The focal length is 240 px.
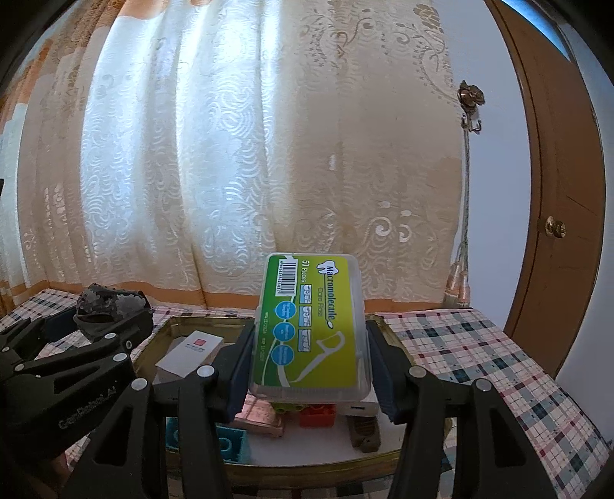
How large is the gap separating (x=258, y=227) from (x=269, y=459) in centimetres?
30.0

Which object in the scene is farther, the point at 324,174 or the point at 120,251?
the point at 120,251

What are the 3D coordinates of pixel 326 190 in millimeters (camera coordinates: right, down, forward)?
(25, -108, 332)

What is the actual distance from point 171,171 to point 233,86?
0.164 meters

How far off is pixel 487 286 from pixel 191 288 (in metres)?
0.658

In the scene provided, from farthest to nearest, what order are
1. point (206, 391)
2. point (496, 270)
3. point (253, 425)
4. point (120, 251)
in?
point (496, 270) → point (120, 251) → point (253, 425) → point (206, 391)

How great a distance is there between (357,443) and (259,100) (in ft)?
1.415

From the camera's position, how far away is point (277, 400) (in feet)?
0.279

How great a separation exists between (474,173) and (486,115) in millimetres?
163

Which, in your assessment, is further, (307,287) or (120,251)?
(120,251)

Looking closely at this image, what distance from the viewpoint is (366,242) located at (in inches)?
14.00

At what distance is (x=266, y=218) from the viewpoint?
34.4 centimetres

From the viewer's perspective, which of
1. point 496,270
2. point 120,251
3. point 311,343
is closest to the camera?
point 311,343

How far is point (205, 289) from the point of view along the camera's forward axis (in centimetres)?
39.9

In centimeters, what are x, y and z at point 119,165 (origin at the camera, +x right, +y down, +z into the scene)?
(-38.5, -20.1, 32.7)

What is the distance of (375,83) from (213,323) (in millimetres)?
414

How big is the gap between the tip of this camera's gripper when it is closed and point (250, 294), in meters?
0.282

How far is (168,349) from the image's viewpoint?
0.835ft

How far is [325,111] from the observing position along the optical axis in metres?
0.290

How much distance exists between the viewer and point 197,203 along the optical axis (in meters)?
0.339

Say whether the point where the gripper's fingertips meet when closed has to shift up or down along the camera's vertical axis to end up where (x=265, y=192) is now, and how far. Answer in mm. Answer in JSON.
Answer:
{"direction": "up", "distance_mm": 142}

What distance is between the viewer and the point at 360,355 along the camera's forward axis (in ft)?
0.306

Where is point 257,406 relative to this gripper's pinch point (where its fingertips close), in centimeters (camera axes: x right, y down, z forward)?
(-4.9, 9.4, 5.7)

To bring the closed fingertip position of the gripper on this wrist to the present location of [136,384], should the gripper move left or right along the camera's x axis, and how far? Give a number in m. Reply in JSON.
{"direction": "left", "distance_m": 0.063}

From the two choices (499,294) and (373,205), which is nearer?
(373,205)

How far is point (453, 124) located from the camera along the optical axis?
0.922 ft

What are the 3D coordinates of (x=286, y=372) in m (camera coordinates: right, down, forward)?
(-0.009, 0.044, 0.088)
